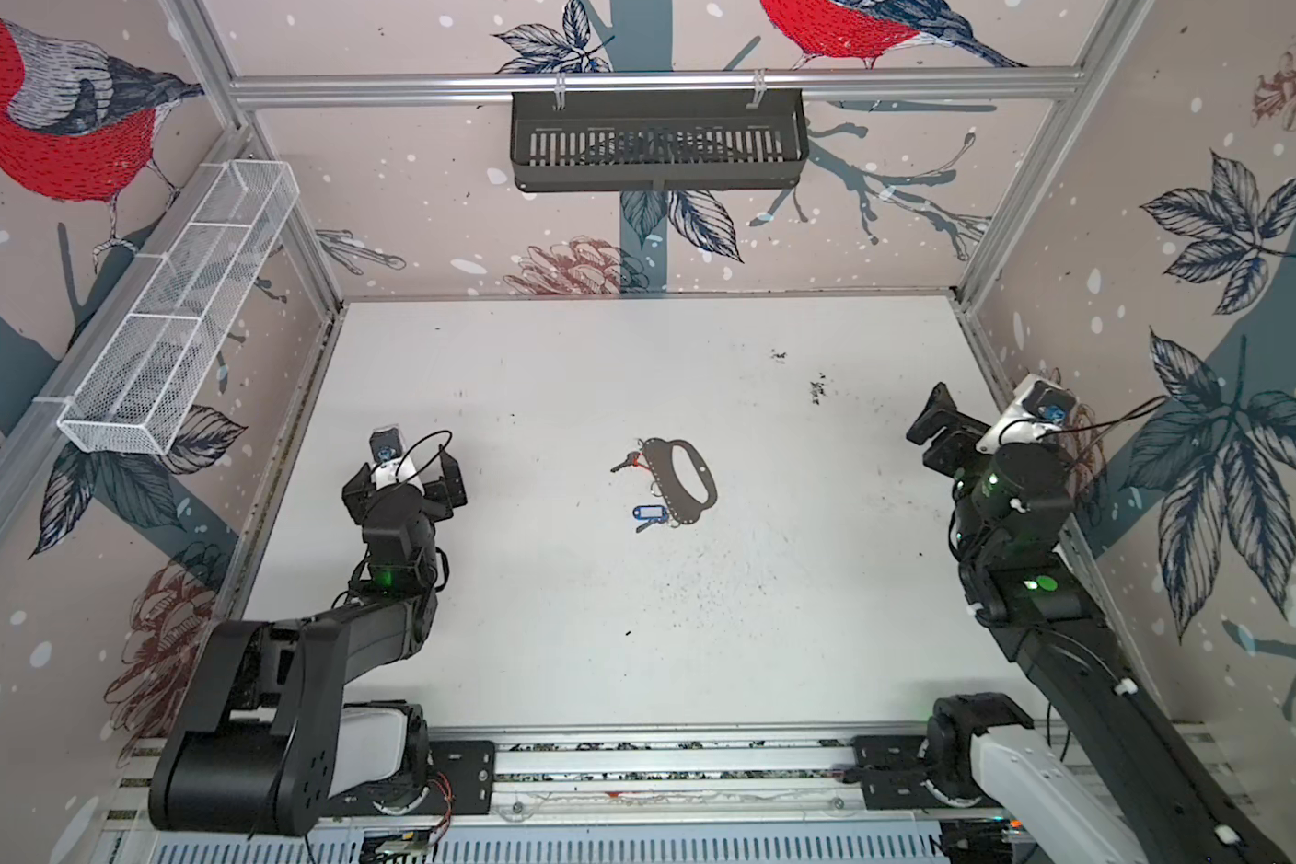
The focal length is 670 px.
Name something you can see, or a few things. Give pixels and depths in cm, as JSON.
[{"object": "black hanging wire basket", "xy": [612, 141], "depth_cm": 110.7}]
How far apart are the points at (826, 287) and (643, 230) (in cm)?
37.9
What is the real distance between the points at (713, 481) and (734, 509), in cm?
5.0
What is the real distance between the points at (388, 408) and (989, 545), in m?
0.879
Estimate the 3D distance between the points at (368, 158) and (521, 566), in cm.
68.4
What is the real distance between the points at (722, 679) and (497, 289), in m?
0.791
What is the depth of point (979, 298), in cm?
125.6
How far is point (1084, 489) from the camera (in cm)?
97.2
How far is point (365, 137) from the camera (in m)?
1.057
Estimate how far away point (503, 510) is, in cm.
97.1
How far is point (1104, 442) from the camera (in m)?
0.926
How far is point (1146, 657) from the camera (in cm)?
86.9
